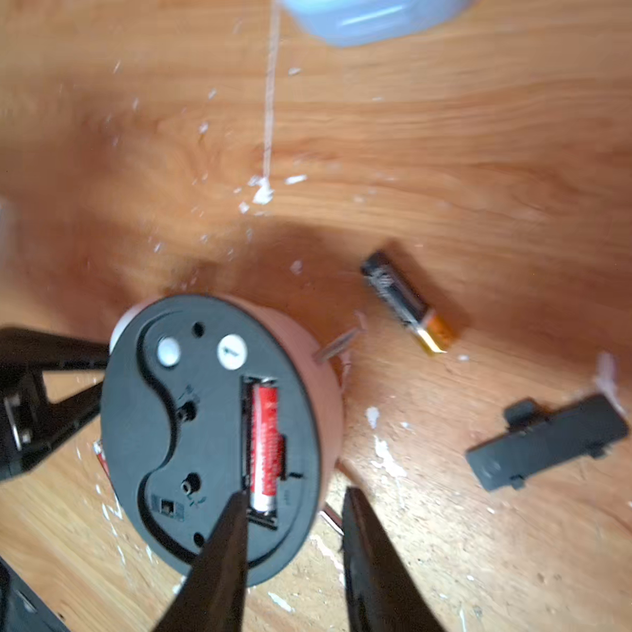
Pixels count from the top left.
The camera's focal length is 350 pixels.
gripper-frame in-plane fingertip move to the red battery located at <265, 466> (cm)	left by 1.4; down by 2.7
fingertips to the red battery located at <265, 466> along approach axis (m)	0.036
